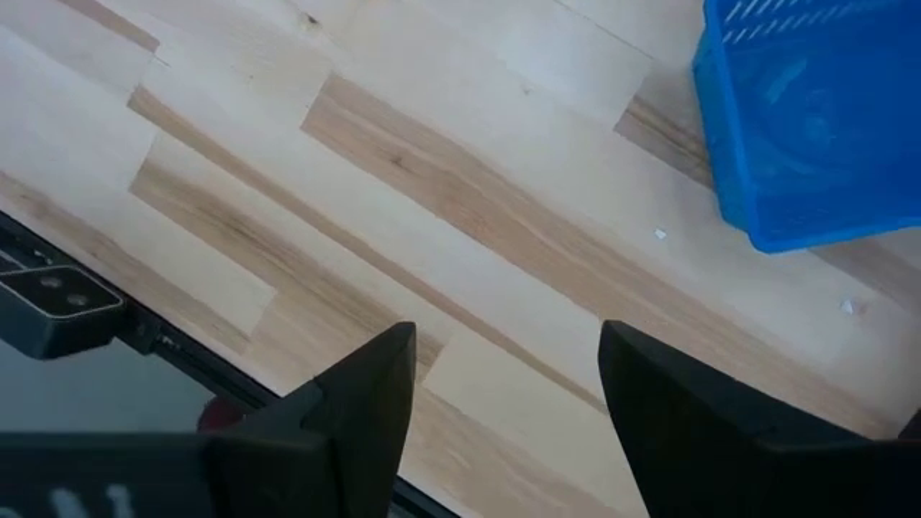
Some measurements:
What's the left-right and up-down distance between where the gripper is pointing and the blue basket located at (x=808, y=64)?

0.169 metres to the right, 0.067 metres up

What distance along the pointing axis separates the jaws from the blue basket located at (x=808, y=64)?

around 0.168 metres

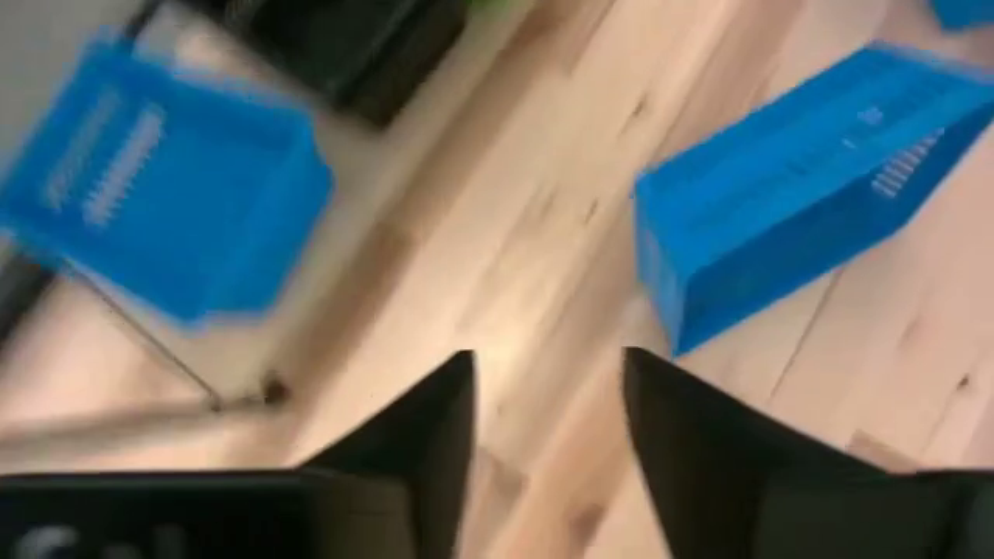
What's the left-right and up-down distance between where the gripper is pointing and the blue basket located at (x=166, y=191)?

0.208 metres to the left, 0.007 metres up

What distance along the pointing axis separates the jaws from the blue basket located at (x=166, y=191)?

around 0.197 metres

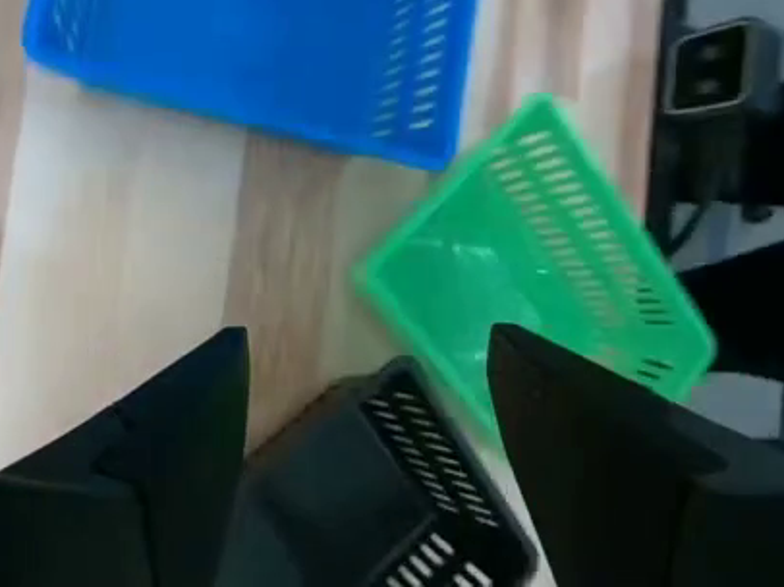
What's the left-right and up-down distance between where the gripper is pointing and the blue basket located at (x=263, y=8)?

0.031 metres to the left, 0.060 metres up

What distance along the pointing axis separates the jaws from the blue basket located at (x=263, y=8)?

around 0.193 metres

